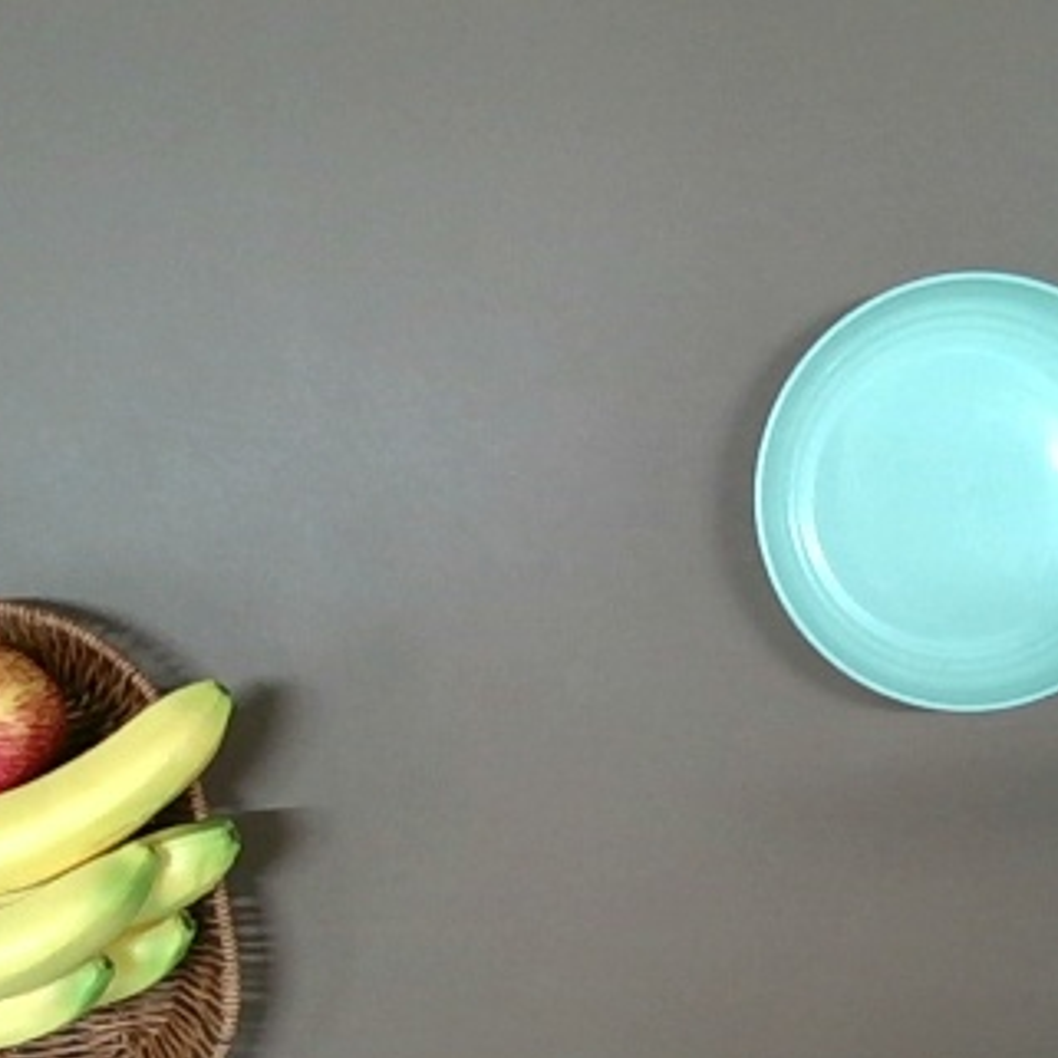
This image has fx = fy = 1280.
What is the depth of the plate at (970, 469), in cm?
58.6
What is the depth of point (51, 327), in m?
0.594
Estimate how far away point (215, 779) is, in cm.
62.4
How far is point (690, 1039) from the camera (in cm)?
64.3
